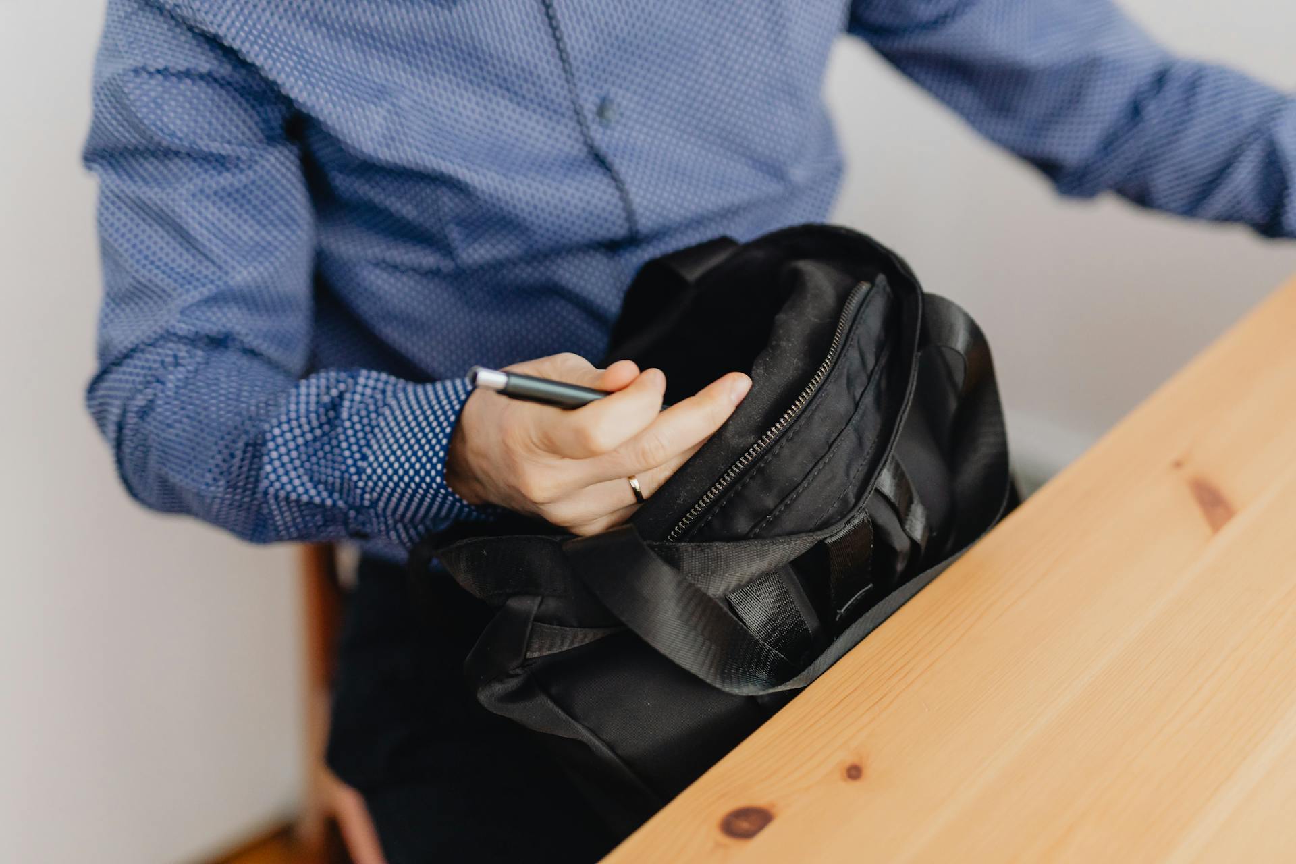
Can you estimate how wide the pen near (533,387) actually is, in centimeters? Around 1.3 centimeters
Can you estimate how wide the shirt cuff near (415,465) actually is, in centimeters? Around 10.2 centimeters
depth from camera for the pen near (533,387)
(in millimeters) Around 654 millimeters
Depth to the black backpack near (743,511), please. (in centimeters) Around 67.0 centimeters
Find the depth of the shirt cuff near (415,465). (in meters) Around 0.762 meters
